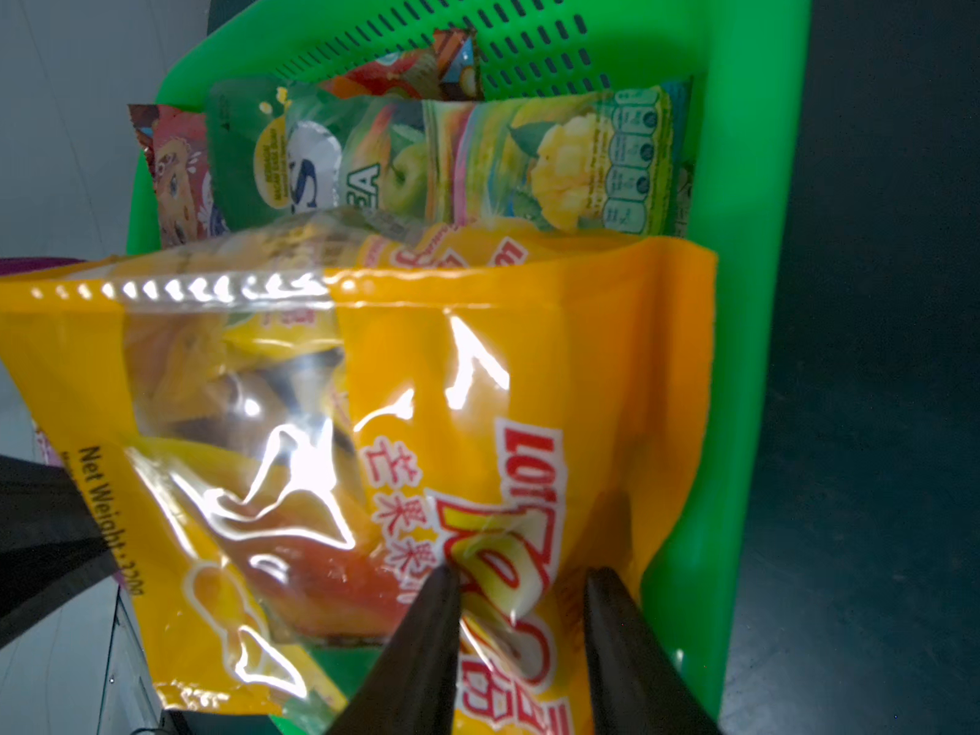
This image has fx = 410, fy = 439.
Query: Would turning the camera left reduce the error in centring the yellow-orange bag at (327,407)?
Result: yes
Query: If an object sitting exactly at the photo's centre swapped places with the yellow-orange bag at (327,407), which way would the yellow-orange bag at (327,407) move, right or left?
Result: right
